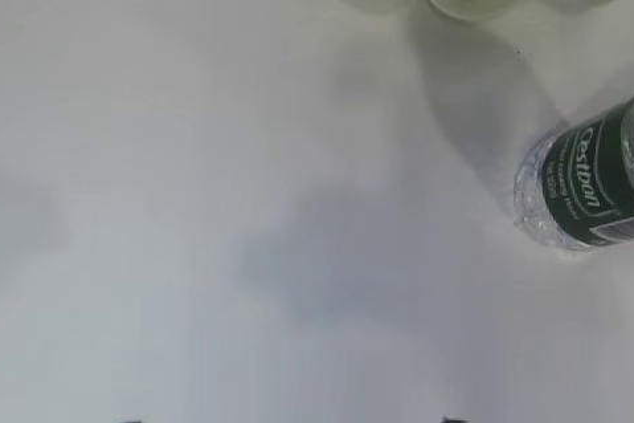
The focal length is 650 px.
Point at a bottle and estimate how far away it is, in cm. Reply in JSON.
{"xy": [617, 179], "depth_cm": 25.4}
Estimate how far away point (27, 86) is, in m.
0.279
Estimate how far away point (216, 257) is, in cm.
28.9
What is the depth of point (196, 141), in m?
0.292
